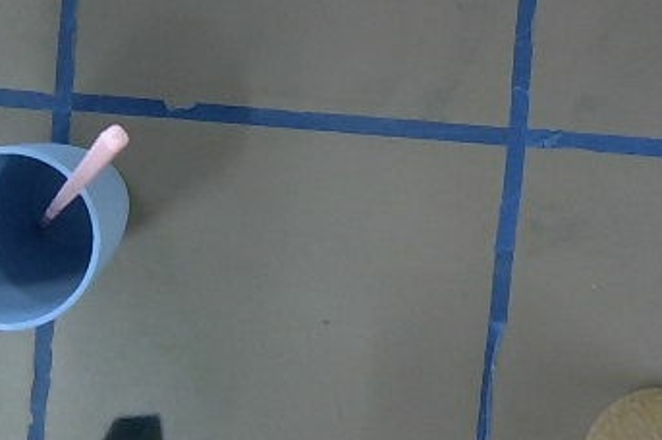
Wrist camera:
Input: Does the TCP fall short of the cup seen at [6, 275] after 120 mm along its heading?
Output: Yes
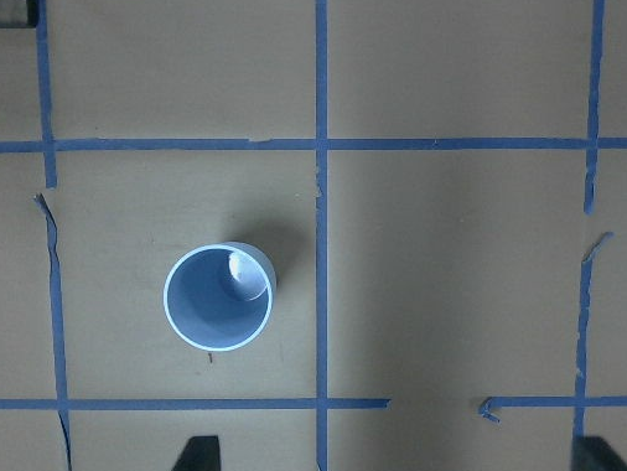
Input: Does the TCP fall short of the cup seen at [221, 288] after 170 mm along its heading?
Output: Yes
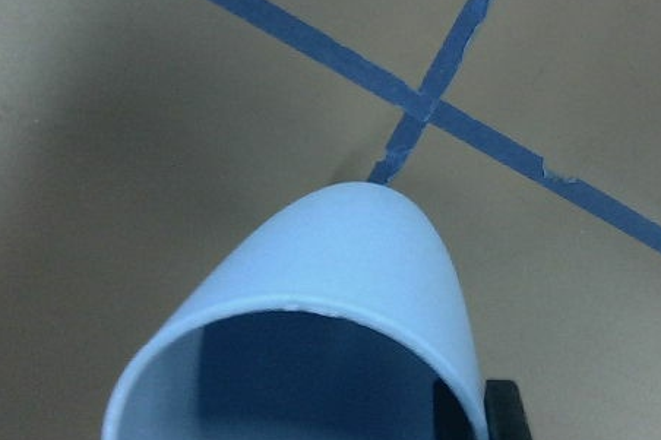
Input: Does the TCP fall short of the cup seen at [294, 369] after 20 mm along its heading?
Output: Yes
